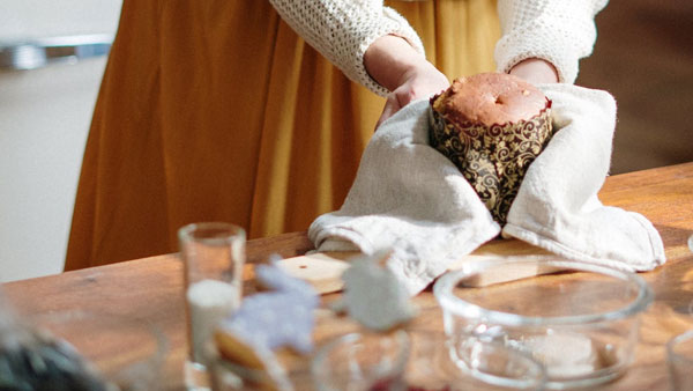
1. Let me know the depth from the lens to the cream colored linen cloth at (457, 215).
Maybe 131.9 centimetres.
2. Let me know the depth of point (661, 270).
Maybe 132.0 centimetres.
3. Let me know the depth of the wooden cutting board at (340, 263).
Maybe 130.8 centimetres.
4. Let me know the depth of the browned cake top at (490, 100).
Maybe 135.9 centimetres.
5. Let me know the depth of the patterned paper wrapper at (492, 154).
Maybe 134.8 centimetres.
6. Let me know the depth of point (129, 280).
Maybe 128.3 centimetres.
